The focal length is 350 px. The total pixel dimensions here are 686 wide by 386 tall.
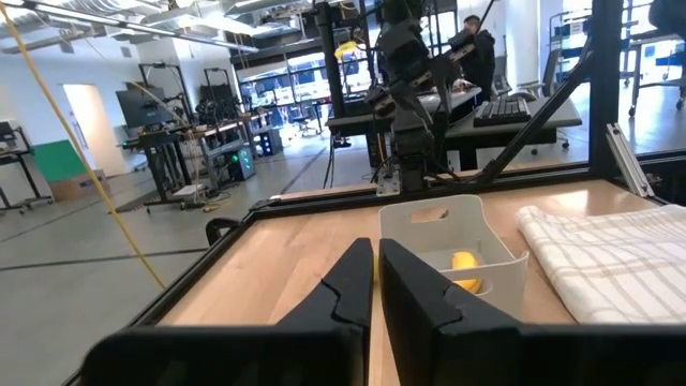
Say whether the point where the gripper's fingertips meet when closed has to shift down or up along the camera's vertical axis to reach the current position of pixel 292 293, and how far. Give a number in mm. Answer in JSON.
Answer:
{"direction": "down", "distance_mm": 113}

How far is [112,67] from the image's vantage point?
5270 mm

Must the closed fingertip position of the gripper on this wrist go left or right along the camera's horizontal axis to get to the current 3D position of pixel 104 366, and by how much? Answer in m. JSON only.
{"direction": "left", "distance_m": 0.035}

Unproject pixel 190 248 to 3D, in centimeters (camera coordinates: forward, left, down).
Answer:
(302.6, 136.2, 45.2)

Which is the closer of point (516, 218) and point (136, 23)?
point (516, 218)

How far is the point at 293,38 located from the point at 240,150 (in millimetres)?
2028

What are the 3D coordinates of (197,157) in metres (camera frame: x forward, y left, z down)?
(4.636, 1.984, -0.529)

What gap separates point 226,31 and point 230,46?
0.327 m

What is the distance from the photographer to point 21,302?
8.409ft

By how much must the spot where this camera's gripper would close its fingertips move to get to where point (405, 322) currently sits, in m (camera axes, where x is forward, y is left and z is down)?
(-0.033, -0.003, 0.009)

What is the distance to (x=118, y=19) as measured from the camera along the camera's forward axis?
457.4 cm

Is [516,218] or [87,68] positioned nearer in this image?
[516,218]

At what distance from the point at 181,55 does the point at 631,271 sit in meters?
6.033

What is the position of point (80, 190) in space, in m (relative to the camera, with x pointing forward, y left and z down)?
(5.757, 4.443, -0.105)

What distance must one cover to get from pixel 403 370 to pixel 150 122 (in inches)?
181.45

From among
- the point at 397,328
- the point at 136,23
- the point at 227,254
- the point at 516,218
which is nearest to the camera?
the point at 397,328

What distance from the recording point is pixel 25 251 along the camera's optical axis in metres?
3.719

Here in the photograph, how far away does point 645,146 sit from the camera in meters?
2.941

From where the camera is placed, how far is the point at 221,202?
4112 millimetres

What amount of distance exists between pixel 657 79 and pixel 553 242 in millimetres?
6045

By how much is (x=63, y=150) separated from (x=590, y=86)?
7.026m

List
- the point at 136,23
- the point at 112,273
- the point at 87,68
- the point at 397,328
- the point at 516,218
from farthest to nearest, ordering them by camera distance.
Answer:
the point at 87,68 → the point at 136,23 → the point at 112,273 → the point at 516,218 → the point at 397,328

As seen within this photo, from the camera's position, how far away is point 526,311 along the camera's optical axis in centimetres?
36.0

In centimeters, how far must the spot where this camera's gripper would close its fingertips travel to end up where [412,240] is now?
39.7

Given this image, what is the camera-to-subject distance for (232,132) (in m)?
5.243

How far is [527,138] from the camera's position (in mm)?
664

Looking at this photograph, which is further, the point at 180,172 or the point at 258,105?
the point at 258,105
